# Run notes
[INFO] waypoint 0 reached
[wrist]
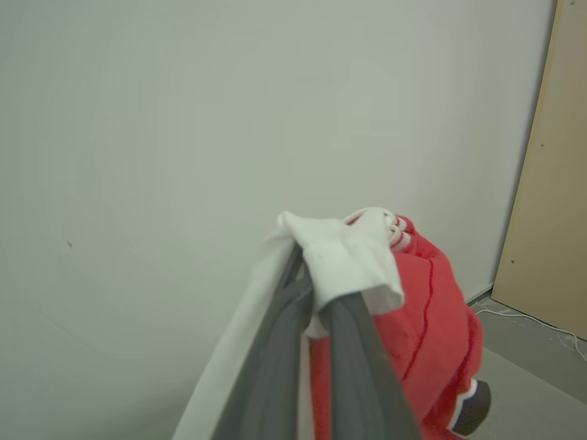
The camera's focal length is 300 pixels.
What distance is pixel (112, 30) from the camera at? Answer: 0.366 meters.
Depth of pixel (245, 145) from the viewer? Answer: 0.495 meters.
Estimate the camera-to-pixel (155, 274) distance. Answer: 0.474 meters.
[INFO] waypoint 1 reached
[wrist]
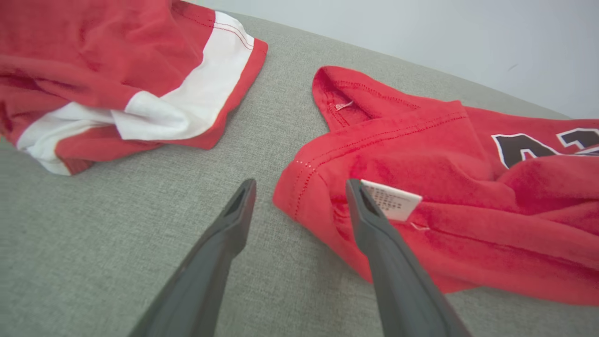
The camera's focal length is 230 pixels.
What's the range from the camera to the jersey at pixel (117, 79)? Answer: 0.123 meters.
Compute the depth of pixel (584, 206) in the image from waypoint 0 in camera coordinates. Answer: 0.896 meters.
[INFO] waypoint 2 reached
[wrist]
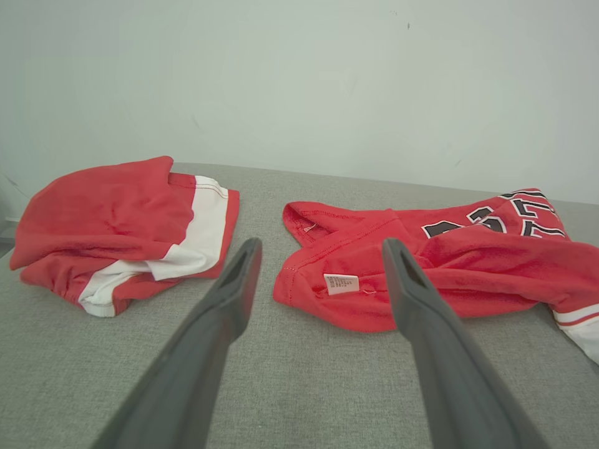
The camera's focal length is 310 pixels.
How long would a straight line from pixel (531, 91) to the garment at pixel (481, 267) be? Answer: 0.532 meters.
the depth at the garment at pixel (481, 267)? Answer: 0.247 meters.
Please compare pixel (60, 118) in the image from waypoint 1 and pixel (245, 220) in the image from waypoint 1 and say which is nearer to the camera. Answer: Pixel (245, 220) in the image from waypoint 1.
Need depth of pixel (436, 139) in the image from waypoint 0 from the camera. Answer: 0.744 meters.
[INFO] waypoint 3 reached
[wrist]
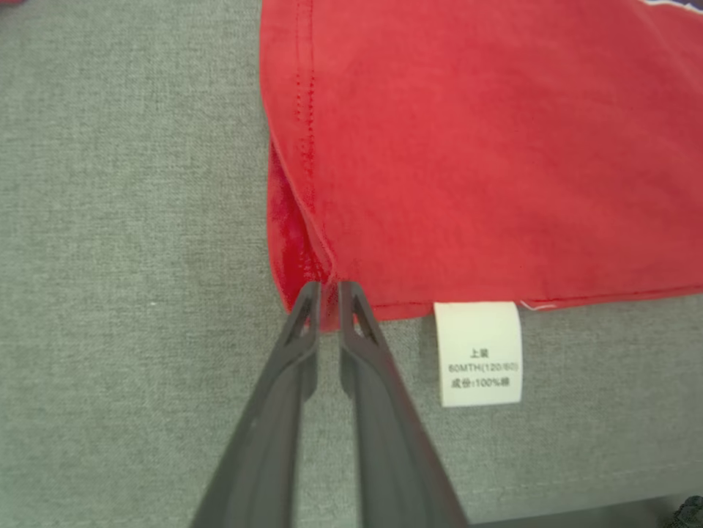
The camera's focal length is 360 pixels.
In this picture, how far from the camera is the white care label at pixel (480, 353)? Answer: 0.110 meters.
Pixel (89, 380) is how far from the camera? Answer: 0.105 meters.
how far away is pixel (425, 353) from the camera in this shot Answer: 0.119 meters.
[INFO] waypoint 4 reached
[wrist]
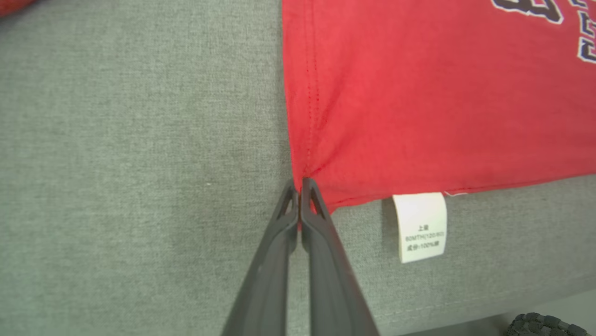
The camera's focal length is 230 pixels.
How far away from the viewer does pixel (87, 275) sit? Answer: 0.092 meters.
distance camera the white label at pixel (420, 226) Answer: 0.109 meters.
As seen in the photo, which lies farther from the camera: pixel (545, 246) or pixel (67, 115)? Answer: Pixel (545, 246).
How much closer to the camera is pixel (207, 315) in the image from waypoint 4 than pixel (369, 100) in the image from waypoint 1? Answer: 0.076 meters.
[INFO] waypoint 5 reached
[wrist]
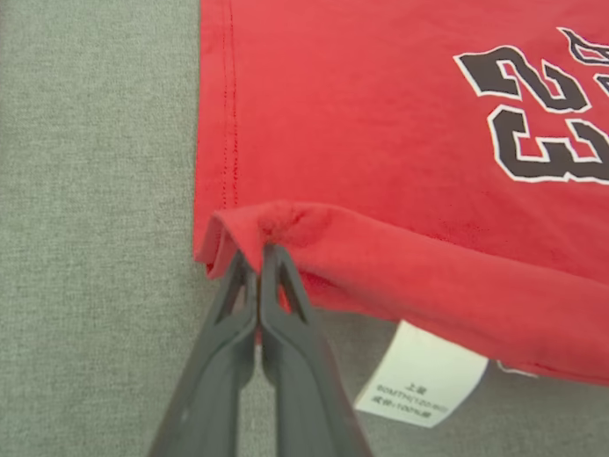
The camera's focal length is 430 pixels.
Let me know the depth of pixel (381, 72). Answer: 0.222 meters.
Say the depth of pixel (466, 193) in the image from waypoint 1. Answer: 0.119 meters.
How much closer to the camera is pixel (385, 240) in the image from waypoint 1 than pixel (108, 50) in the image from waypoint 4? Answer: 0.033 meters.
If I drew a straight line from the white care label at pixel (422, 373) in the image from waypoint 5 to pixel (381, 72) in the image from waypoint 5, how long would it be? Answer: 0.158 meters.
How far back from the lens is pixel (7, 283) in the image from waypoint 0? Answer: 0.381 meters.
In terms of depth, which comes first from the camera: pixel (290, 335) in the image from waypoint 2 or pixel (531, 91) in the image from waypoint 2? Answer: Pixel (290, 335) in the image from waypoint 2.
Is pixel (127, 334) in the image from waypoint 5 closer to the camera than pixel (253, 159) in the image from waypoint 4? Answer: Nope.
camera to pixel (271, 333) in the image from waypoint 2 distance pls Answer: 0.233 meters.
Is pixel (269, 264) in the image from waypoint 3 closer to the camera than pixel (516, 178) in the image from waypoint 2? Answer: Yep.
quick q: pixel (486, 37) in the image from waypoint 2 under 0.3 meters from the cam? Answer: Nope.
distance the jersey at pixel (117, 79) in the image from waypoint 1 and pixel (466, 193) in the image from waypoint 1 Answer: 0.199 meters.
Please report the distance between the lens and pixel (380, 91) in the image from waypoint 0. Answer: 0.608 meters.
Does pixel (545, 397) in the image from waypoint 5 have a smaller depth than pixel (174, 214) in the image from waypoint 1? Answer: Nope.
